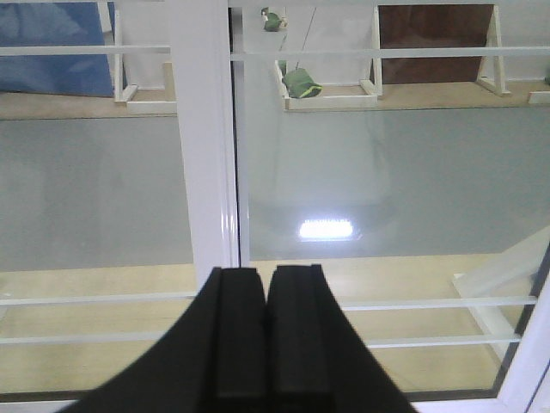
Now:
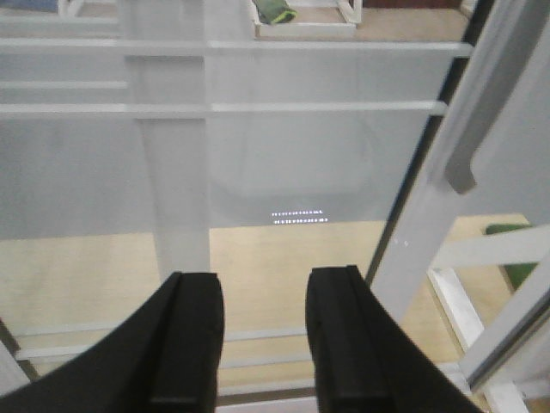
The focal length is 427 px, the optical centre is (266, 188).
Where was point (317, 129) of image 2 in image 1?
[334, 73]
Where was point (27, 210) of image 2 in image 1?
[102, 153]
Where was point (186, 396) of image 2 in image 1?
on the gripper
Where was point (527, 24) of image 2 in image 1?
out of view
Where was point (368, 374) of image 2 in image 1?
on the gripper
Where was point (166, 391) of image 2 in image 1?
on the gripper
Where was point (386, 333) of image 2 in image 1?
on the gripper
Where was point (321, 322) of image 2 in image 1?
on the gripper
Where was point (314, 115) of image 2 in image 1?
[331, 59]
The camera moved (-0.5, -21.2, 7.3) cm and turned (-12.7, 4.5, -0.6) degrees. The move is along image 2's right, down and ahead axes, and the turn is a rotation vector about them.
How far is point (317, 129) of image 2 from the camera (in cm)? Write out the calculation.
Same point in image 1: (334, 73)
Lens distortion: small
Corrected for the turn = (334, 73) rotated by (12.7, -4.5, 0.6) degrees = (306, -34)
Disparity in y = -34 - 129 = -163 px
Pixels from centre = -34 - 188 = -222 px
Depth = (focal length * move down - pixels from centre * move ahead) / disparity = (427 * (-21.2) - (-222) * 7.3) / (-163) = (-9052.4 - (-1620.6)) / (-163) = -7431.8 / (-163) = 45.6 cm
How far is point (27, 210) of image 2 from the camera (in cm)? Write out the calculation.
Same point in image 1: (102, 153)
Lens distortion: small
Corrected for the turn = (102, 153) rotated by (12.7, -4.5, 0.6) degrees = (54, 49)
Disparity in y = 49 - 210 = -161 px
Pixels from centre = 49 - 188 = -139 px
Depth = (focal length * move down - pixels from centre * move ahead) / disparity = (427 * (-21.2) - (-139) * 7.3) / (-161) = (-9052.4 - (-1014.7)) / (-161) = -8037.7 / (-161) = 49.9 cm
